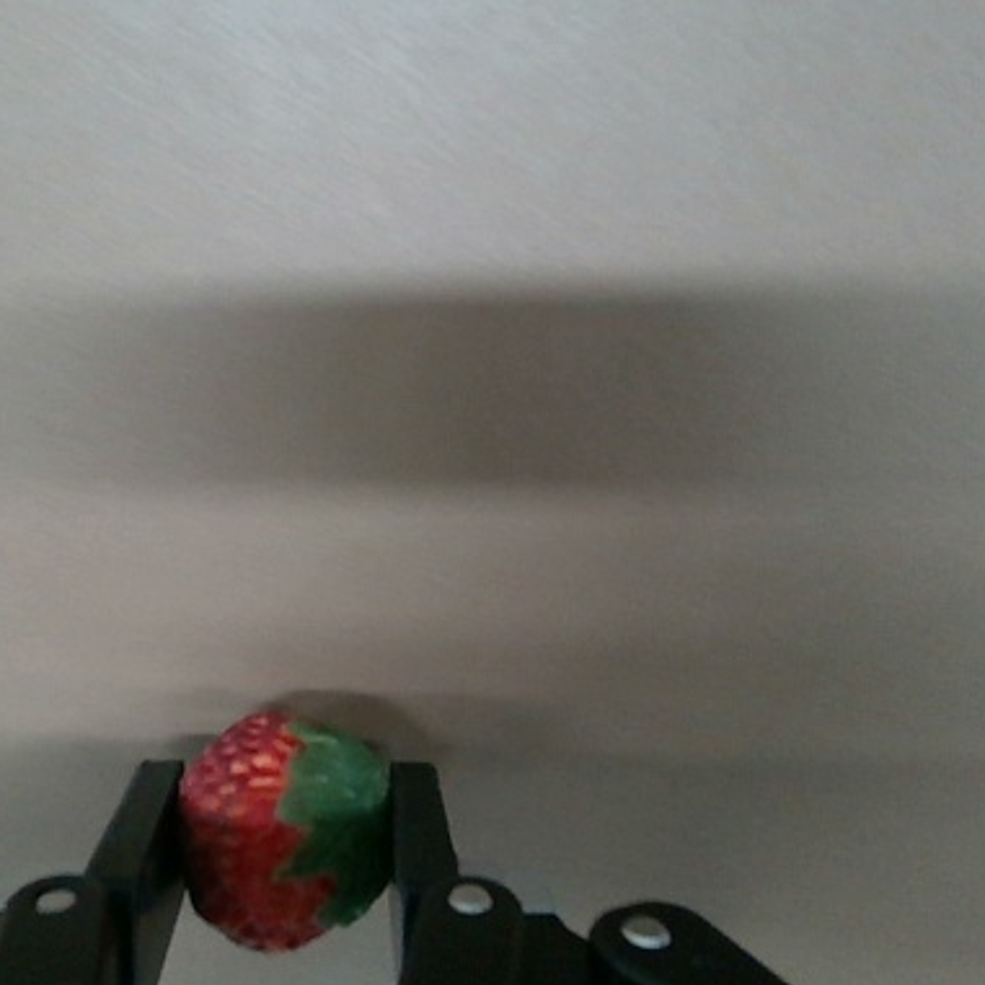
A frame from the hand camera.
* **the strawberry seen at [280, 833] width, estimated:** 1.1 inches
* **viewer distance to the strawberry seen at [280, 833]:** 5.3 inches
